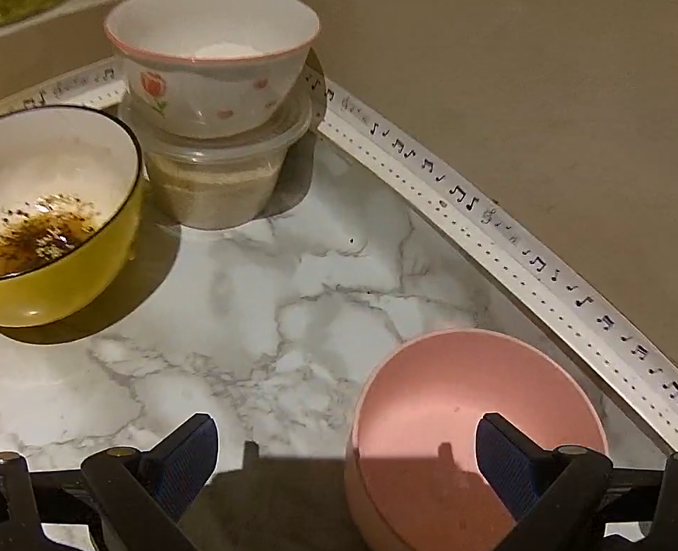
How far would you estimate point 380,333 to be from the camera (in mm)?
288

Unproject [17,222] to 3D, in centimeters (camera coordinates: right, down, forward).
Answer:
(-19.2, -3.3, 27.3)

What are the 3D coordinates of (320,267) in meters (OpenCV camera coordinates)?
(-0.011, -0.005, 0.313)

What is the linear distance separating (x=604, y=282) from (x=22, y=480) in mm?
240

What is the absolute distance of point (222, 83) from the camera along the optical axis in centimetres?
22.6

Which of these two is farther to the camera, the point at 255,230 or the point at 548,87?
the point at 255,230

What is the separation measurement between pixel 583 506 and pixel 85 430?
0.730 feet

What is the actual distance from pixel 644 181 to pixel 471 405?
132mm

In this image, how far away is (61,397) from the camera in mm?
231

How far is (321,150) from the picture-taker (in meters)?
0.322

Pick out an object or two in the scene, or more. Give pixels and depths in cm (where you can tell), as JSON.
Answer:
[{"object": "yellow bowl", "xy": [29, 218], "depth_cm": 27.8}, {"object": "floral bowl", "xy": [212, 56]}, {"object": "marble counter", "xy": [269, 306], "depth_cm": 28.8}, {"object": "plastic tub", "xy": [219, 176], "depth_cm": 28.3}]

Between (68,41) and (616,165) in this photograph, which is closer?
(616,165)

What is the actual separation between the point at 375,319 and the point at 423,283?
0.037 meters

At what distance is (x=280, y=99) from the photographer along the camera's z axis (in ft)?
0.865

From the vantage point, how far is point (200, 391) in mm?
249

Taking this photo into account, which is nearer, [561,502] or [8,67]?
[561,502]

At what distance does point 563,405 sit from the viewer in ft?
0.717

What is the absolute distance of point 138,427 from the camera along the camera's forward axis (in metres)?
0.230
